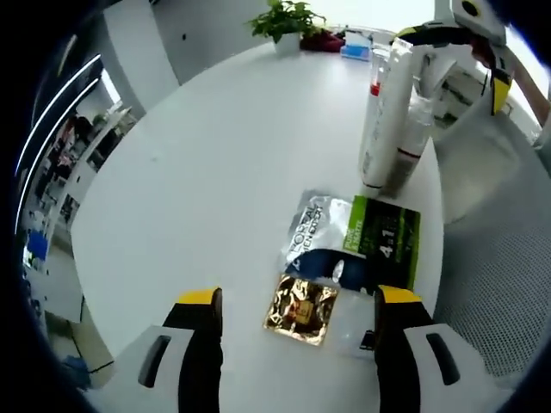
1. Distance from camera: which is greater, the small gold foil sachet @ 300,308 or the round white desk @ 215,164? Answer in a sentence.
In terms of distance to the camera, between the small gold foil sachet @ 300,308 and the round white desk @ 215,164 the larger belongs to the round white desk.
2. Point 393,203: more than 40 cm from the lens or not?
no
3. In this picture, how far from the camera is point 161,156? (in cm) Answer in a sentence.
The distance between the lens and point 161,156 is 34.4 cm.
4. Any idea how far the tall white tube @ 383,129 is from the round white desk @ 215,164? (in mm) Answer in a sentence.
From the tall white tube @ 383,129 to the round white desk @ 215,164 it is 263 mm.
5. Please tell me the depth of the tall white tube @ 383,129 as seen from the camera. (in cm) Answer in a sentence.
The estimated depth of the tall white tube @ 383,129 from the camera is 12.5 cm.
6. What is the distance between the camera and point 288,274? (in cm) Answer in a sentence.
Point 288,274 sits 18.6 cm from the camera.
